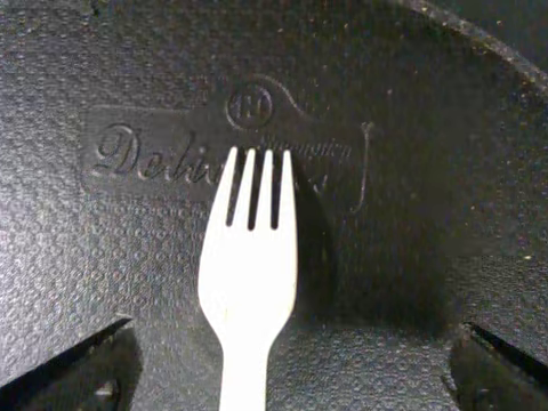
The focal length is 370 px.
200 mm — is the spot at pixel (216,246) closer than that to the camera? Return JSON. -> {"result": true}
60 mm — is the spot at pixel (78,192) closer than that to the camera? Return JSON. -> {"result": false}
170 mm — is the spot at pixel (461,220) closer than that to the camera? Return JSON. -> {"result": true}
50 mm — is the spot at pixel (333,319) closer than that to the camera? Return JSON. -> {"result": false}
